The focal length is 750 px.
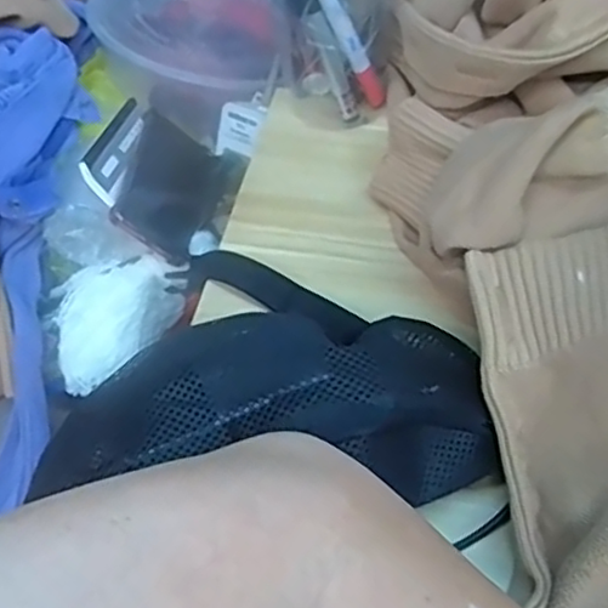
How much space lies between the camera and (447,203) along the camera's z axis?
18.15 inches

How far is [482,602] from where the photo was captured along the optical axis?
255 mm

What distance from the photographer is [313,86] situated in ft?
2.112

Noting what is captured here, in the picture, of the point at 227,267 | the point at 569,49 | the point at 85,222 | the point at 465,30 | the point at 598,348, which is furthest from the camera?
the point at 85,222

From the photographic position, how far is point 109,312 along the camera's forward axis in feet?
2.117

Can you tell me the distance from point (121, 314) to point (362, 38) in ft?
0.992

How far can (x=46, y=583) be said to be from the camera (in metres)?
0.185

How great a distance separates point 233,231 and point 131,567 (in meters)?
0.398

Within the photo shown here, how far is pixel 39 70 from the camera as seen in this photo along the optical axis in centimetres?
66.0

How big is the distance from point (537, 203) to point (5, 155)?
1.455ft

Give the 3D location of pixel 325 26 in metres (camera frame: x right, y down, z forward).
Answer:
(0.017, -0.213, 0.573)

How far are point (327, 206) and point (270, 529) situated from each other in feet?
1.269

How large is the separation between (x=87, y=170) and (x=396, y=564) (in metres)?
0.483

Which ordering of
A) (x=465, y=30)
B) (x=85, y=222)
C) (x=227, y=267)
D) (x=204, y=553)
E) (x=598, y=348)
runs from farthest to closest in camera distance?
(x=85, y=222) > (x=227, y=267) > (x=465, y=30) > (x=598, y=348) > (x=204, y=553)

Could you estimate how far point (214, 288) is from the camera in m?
0.543

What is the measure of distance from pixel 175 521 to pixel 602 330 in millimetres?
265

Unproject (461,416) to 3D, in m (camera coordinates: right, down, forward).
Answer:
(0.089, 0.063, 0.421)

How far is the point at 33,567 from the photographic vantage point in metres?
0.187

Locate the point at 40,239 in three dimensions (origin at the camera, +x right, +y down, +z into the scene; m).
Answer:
(-0.233, -0.057, 0.668)

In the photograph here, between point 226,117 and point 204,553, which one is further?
point 226,117

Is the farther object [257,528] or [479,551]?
[479,551]

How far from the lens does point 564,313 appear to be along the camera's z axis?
0.410 metres

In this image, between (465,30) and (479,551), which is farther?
(465,30)
